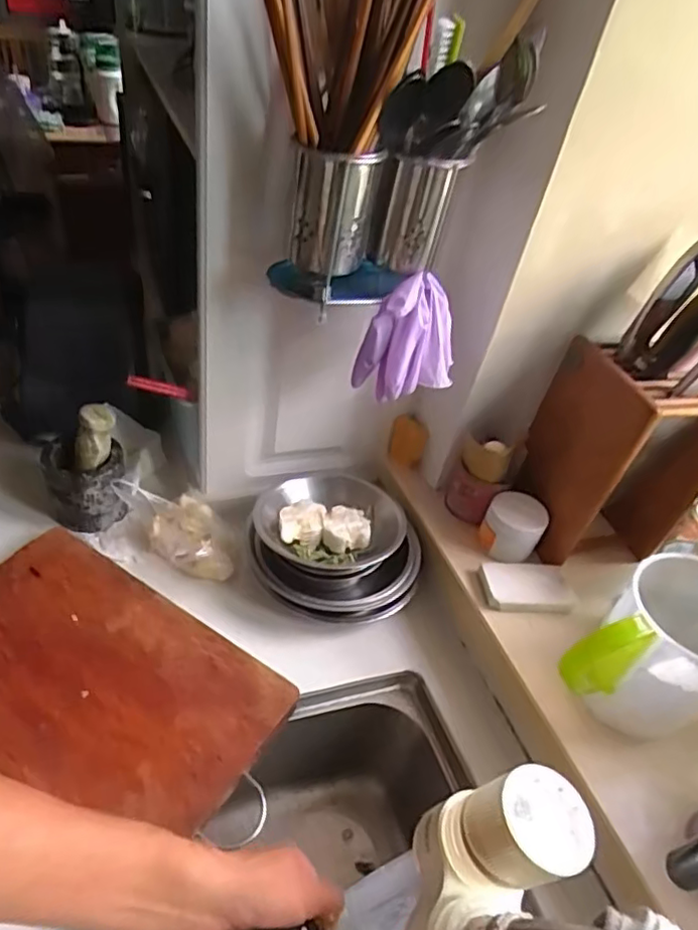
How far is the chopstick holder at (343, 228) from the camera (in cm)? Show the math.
Endpoints: (335, 153), (324, 311)
True size ≈ 14.1 cm
Apparent size = √((335 - 324)² + (311 - 153)²) = 158 px
Focal length ≈ 610 px
Distance = focal length × true size / apparent size = 610 × 14.1 / 158 = 54.4 cm
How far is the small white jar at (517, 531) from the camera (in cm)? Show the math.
Endpoints: (529, 494), (493, 560)
True size ≈ 8.9 cm
Apparent size = √((529 - 493)² + (560 - 494)²) = 75 px
Distance = focal length × true size / apparent size = 610 × 8.9 / 75 = 72.4 cm
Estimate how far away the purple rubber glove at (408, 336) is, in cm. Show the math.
Endpoints: (403, 280), (403, 397)
True size ≈ 11.6 cm
Apparent size = 397 - 280 = 117 px
Distance = focal length × true size / apparent size = 610 × 11.6 / 117 = 60.5 cm
